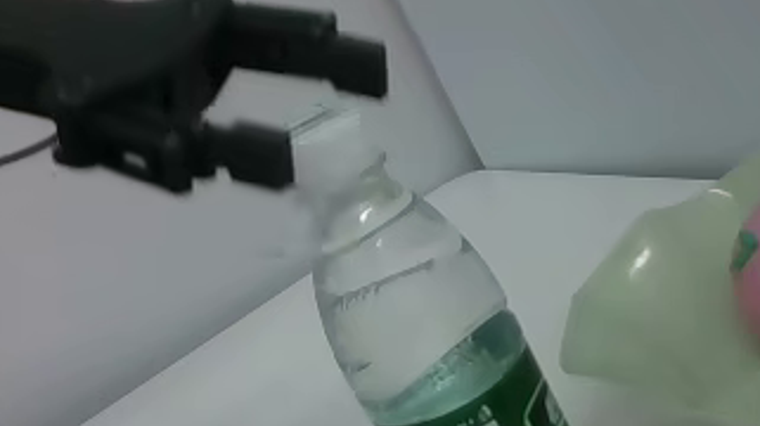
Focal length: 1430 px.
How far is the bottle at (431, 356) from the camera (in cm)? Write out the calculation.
Actual span ≈ 5.8 cm
Opposite edges: (356, 394), (513, 316)
Span in pixels = √((513 - 356)² + (394 - 316)²) = 175 px
Depth = focal length · actual span / span in pixels = 1430 · 5.8 / 175 = 47.4 cm
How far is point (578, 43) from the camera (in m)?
0.812
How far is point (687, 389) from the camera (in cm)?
54.8
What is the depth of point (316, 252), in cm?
46.1
